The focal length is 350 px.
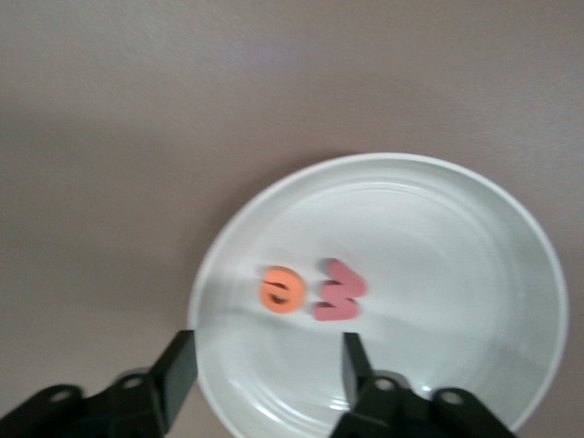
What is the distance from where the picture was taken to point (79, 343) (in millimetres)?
219

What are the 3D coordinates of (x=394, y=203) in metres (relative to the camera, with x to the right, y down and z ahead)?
(0.054, -0.009, 0.189)

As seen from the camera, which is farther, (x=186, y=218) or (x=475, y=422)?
(x=186, y=218)

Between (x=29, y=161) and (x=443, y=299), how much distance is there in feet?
0.806

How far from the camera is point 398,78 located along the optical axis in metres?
0.181

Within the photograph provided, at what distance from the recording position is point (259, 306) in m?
0.205

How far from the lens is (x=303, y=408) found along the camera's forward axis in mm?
221

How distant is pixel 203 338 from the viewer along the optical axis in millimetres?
192

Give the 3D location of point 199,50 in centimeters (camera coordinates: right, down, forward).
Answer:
(-4.8, -8.7, 17.9)

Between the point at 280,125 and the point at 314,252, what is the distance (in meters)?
0.071

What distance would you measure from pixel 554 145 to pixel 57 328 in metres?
0.307

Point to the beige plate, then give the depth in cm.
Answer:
(511, 274), 19.0 cm

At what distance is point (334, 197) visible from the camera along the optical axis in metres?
0.188

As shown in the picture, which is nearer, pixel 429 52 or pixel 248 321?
pixel 429 52

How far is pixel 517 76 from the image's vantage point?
18.0 centimetres

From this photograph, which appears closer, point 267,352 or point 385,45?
point 385,45

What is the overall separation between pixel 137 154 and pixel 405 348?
0.191m

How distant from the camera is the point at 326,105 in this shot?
0.184 m
